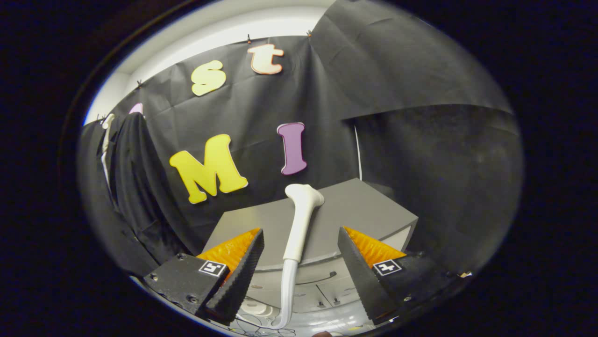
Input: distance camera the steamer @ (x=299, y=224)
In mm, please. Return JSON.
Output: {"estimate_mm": 292}
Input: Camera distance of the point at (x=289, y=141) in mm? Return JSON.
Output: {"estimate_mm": 754}
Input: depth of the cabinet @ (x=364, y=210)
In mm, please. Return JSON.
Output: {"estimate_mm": 345}
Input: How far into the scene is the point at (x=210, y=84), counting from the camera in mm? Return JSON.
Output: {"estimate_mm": 527}
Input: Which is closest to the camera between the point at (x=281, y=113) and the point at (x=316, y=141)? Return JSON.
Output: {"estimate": "point at (x=281, y=113)"}
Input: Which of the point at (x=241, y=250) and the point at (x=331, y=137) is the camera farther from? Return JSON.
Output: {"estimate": "point at (x=331, y=137)"}
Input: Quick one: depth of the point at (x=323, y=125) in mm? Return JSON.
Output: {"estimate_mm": 754}
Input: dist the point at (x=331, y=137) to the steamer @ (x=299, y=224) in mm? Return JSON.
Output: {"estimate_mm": 593}
